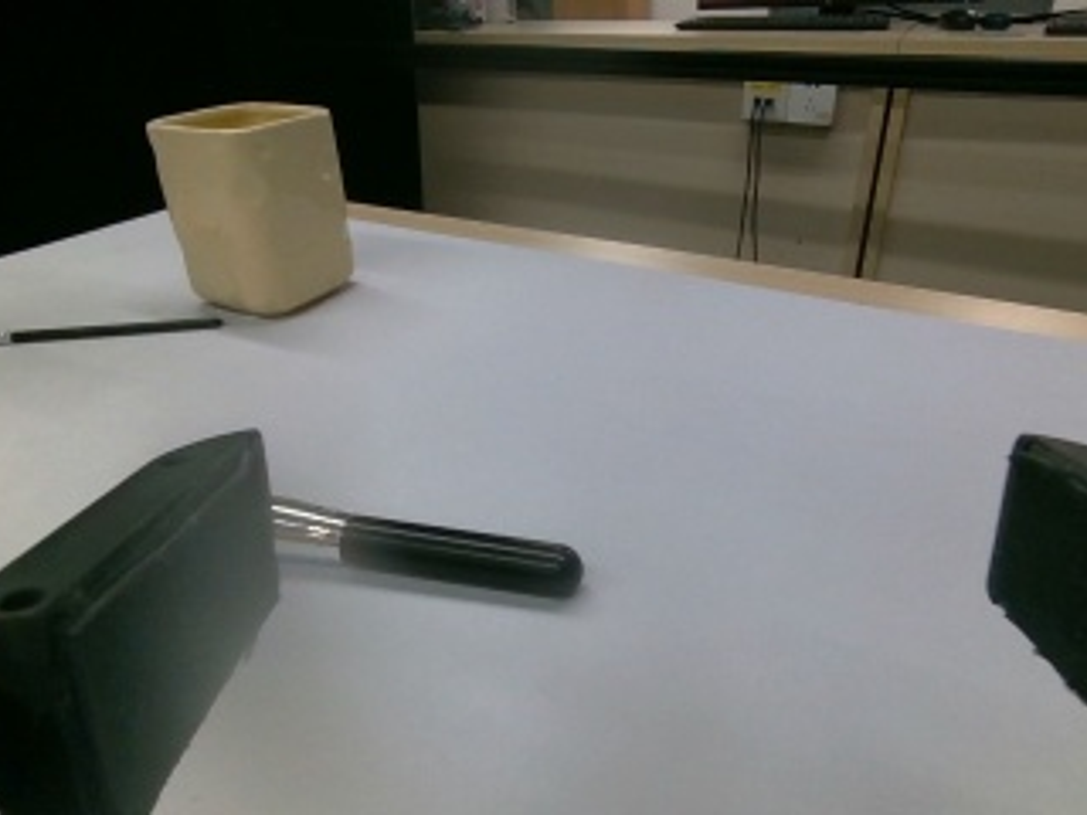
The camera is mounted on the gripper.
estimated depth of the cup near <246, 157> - 39.1 cm
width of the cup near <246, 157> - 9.6 cm
